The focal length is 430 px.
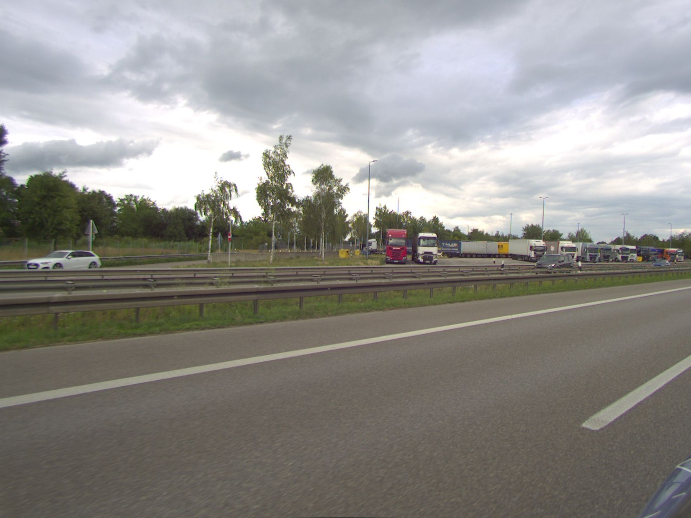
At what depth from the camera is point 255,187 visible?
3883 centimetres

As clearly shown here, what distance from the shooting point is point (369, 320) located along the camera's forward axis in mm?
9654

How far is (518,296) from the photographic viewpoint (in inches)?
611

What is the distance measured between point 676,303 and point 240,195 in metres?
29.8

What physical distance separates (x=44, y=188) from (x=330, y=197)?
85.2 ft

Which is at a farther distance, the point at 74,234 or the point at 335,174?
the point at 74,234

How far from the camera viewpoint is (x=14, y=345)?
6.65m

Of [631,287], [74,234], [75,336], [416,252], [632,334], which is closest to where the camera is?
[75,336]

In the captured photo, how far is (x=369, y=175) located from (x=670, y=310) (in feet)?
141

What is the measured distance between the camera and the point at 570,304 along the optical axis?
13277 millimetres

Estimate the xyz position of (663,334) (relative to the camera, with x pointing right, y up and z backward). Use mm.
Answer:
(6105, -1402, -8251)

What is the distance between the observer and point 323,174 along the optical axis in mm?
40865

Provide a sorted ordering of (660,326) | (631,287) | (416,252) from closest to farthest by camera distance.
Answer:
(660,326)
(631,287)
(416,252)

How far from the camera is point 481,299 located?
14.4 m

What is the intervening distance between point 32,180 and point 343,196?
2811 centimetres

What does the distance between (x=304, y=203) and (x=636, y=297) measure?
3082 centimetres

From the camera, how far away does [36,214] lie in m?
37.4

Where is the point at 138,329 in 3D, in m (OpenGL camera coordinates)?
(-3.86, -1.26, -7.99)

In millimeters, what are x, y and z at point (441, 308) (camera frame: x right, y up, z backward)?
(2667, -1319, -11929)

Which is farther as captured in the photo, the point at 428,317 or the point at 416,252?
the point at 416,252

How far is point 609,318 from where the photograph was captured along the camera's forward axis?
1013 centimetres

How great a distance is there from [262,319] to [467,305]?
249 inches

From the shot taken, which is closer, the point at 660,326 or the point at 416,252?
the point at 660,326
